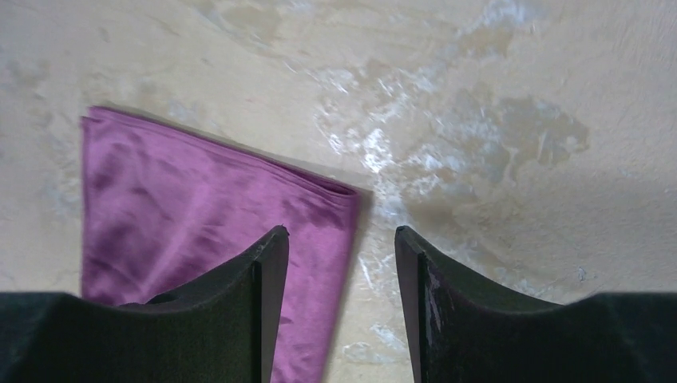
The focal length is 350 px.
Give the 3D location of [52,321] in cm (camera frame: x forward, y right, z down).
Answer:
(3.4, -2.9, 1.2)

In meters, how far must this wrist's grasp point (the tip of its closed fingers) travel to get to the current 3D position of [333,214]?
0.046

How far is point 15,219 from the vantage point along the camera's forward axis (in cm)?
36.2

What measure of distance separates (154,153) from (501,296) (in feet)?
0.834

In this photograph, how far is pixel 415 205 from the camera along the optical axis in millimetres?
174

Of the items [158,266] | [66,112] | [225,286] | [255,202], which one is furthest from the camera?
[66,112]

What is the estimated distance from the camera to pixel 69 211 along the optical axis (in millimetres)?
314

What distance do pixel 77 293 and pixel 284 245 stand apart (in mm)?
317

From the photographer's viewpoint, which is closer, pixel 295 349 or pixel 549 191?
pixel 549 191

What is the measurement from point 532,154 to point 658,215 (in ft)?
0.167

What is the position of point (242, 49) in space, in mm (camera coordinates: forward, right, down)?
(205, -61, -88)

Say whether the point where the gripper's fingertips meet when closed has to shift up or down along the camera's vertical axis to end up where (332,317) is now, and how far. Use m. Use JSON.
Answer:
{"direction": "down", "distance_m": 0.056}

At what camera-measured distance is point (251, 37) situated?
7.90 inches

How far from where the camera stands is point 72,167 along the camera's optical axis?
0.301m

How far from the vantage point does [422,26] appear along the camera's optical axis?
6.28 inches

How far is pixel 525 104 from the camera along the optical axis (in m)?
0.146

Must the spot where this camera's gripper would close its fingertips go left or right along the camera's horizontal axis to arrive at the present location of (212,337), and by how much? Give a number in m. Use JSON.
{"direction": "left", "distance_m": 0.023}

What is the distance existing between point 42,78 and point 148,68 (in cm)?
14.0

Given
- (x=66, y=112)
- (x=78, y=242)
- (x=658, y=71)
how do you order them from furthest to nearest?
(x=78, y=242) > (x=66, y=112) > (x=658, y=71)

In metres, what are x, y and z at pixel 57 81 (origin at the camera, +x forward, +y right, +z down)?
(0.292, -0.245, -0.099)

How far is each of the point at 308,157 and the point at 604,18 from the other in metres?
0.144

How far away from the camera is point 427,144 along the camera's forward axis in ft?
0.547

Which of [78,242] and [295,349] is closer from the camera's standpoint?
[295,349]

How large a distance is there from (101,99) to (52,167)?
10.4 centimetres

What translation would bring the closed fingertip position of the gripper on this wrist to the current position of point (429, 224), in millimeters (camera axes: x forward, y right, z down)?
(23, 44, -2)

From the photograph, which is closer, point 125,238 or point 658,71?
point 658,71

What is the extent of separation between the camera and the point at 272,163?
20.4cm
